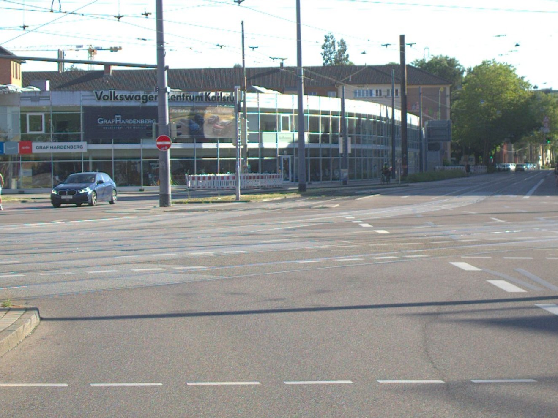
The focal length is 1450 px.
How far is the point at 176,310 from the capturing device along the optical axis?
51.9ft

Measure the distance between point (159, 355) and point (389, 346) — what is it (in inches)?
85.7

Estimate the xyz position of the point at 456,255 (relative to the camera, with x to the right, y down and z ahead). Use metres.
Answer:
(2.93, 0.77, 24.06)

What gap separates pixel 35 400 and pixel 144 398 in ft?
2.44

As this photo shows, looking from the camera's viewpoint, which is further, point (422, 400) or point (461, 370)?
point (461, 370)

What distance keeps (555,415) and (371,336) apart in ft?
14.5

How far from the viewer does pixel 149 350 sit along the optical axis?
41.0ft

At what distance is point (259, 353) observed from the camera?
40.6ft

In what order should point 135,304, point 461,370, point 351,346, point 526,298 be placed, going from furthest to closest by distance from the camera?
point 526,298 → point 135,304 → point 351,346 → point 461,370

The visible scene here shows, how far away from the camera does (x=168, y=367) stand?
456 inches

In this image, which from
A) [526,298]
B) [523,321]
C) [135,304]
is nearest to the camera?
[523,321]

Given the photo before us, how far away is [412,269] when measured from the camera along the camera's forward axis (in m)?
21.5

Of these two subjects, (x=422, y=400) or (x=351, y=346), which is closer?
(x=422, y=400)

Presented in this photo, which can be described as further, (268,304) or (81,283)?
(81,283)

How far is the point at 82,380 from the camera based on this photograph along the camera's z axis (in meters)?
10.6

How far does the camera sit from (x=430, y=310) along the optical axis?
16325mm

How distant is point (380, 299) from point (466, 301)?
1006 mm

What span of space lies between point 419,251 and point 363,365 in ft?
45.3

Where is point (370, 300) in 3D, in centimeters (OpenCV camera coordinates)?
(109, 108, 1723)

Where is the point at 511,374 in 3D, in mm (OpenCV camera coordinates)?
(1820, 1286, 11402)

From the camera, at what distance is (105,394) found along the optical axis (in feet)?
33.1

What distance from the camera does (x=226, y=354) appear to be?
1233 cm

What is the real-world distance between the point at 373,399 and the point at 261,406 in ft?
3.13
